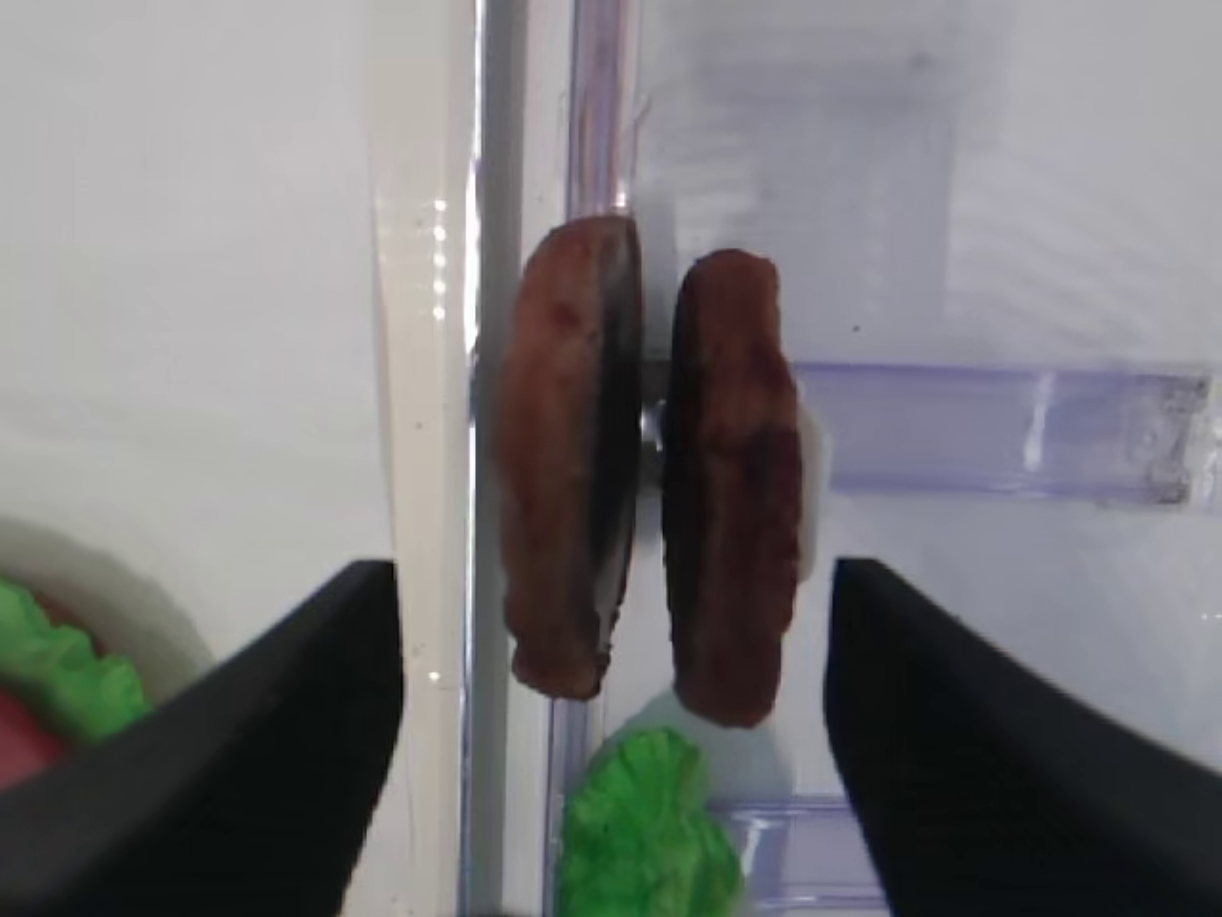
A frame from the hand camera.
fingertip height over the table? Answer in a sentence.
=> The fingertips are 11.9 centimeters off the table.
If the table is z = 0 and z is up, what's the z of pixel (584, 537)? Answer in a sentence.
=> Measured up from the table, pixel (584, 537) is at 8.8 centimeters.
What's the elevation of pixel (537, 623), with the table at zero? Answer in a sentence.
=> Relative to the table, the height of pixel (537, 623) is 8.4 centimeters.
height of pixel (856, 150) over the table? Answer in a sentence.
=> Measured up from the table, pixel (856, 150) is at 0.0 centimeters.
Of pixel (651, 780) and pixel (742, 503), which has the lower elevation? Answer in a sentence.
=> The one that's lower is pixel (651, 780).
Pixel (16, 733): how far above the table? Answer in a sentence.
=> Pixel (16, 733) is 3.1 centimeters above the table.
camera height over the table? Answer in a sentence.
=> The camera is 23.2 centimeters above the table.
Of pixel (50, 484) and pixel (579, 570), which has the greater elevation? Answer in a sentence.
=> Of pixel (50, 484) and pixel (579, 570), pixel (579, 570) is higher.
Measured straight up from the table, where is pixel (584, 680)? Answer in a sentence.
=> Relative to the table, the height of pixel (584, 680) is 7.8 centimeters.
